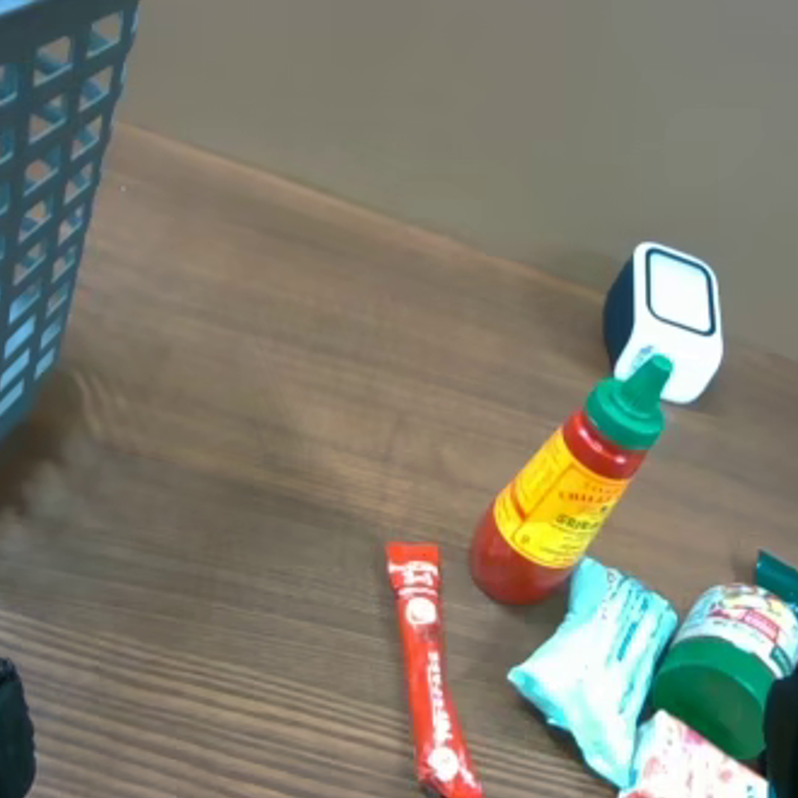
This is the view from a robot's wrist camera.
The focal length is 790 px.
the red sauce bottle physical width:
48mm
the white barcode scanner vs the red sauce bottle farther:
the white barcode scanner
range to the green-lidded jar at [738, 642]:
446mm
